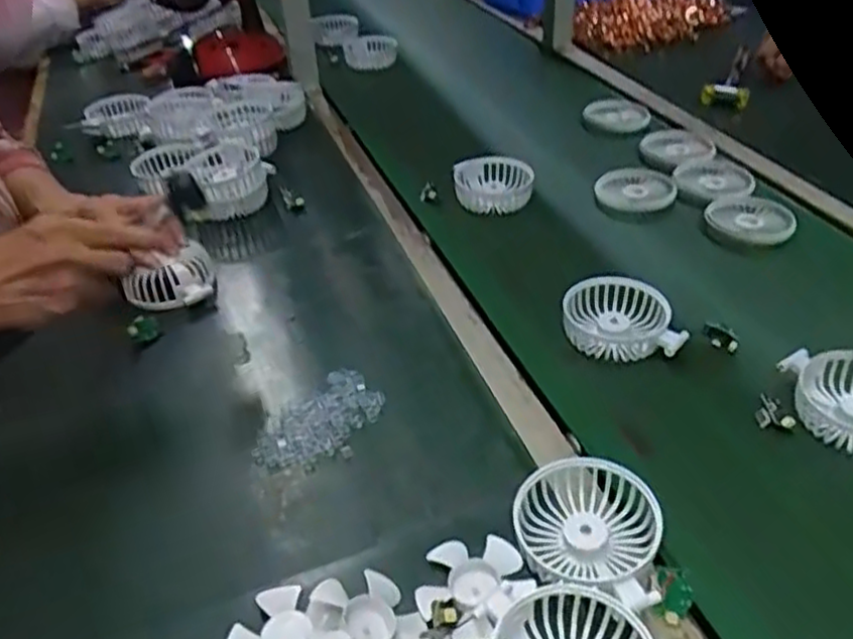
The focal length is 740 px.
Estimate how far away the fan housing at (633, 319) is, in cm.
65.3
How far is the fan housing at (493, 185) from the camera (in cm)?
86.5
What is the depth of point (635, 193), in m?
0.858
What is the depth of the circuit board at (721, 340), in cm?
62.8
